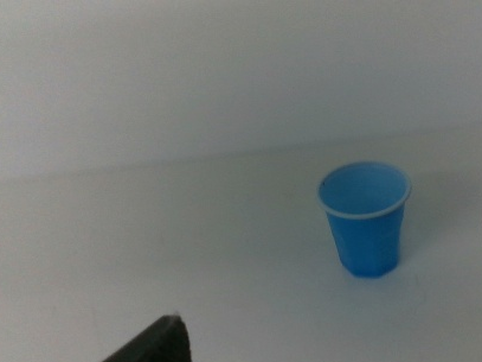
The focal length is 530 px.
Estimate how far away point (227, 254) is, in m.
0.478
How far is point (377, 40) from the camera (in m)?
0.547
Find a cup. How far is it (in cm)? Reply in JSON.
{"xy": [365, 189], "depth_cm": 43.2}
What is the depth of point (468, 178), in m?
0.523
